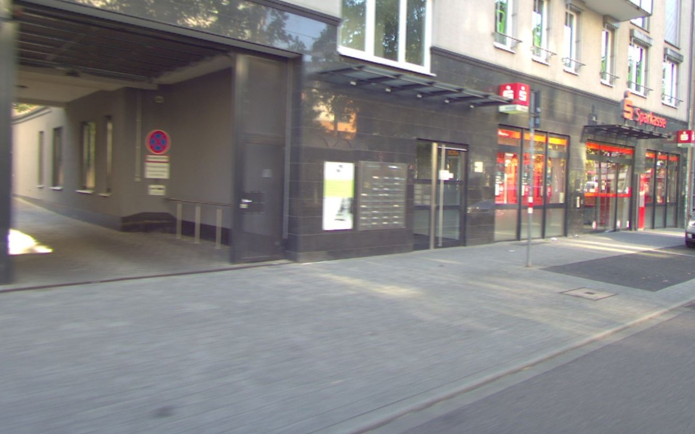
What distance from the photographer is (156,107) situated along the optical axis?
13469 mm

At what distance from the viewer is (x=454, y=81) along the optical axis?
9.86 metres

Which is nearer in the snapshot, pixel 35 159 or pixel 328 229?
pixel 328 229

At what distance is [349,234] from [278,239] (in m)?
1.33

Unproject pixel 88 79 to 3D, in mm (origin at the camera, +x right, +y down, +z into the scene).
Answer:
(-6287, -3208, 12767)

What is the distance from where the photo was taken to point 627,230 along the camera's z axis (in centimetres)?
1772

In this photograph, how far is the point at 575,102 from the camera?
1538 cm

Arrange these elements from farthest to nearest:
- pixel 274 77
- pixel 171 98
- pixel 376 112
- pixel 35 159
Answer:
pixel 35 159 → pixel 171 98 → pixel 376 112 → pixel 274 77

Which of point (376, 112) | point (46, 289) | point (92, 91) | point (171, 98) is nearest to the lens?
point (46, 289)

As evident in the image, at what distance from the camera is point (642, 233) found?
654 inches

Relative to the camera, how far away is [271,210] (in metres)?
9.82

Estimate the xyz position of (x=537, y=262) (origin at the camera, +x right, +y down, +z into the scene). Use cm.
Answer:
(365, 84, 1012)

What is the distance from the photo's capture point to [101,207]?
1459 cm

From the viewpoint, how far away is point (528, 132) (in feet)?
46.2

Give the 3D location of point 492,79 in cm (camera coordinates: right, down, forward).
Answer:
(355, -324, 1271)

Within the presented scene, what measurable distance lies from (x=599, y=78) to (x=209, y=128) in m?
12.1

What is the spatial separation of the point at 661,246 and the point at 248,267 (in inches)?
423

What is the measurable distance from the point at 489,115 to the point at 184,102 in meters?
7.41

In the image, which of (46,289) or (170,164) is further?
(170,164)

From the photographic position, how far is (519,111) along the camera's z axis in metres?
13.5

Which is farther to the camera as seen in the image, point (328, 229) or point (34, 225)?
point (34, 225)

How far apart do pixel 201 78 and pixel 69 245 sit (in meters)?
4.49

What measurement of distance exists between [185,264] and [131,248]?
244cm
